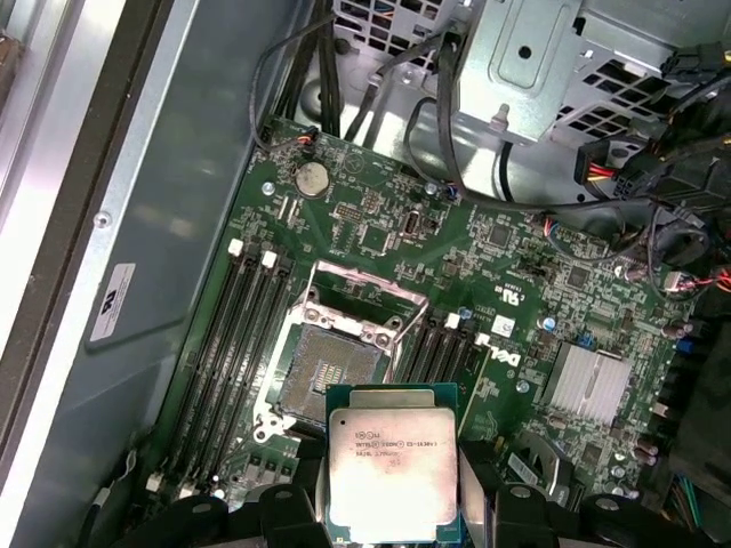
Measured point to point, the point at (492, 421) and the cpu at (391, 473) are 17 centimetres apart.
The real-world distance between the point at (65, 102) and the point at (364, 450) is approximately 30 centimetres.
The point at (203, 444) appears at a camera distance of 28 centimetres.
The real-world distance between the point at (203, 444) and the point at (346, 307) is approximately 12 centimetres.
